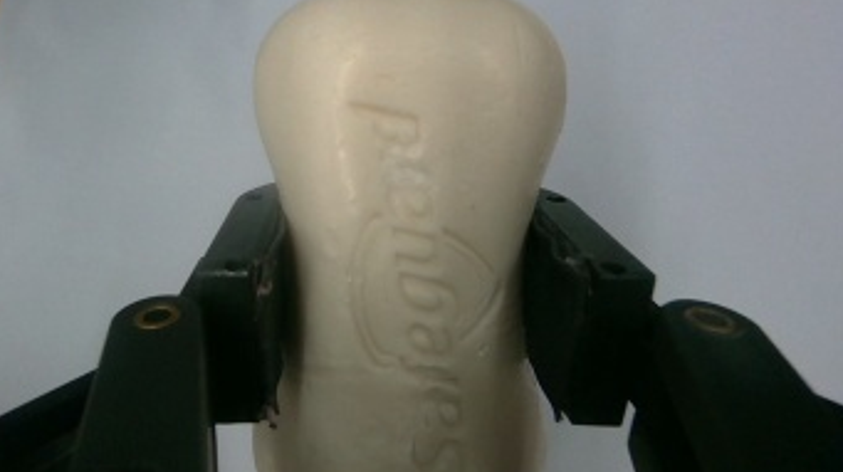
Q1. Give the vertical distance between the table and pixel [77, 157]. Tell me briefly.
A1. Its height is 0.0 centimetres.

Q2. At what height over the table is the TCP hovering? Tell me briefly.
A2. The tips are 13.7 centimetres up.

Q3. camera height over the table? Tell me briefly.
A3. The camera is at 24.8 centimetres.

